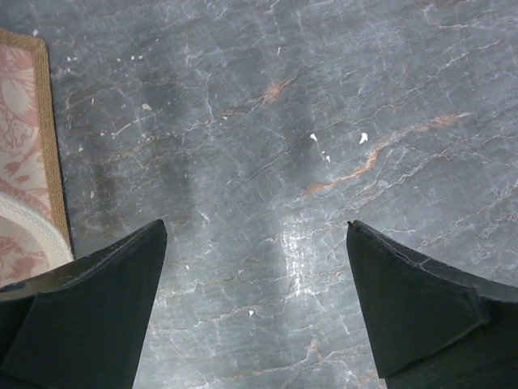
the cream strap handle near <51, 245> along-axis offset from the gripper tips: 30 millimeters
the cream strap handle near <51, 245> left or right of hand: left
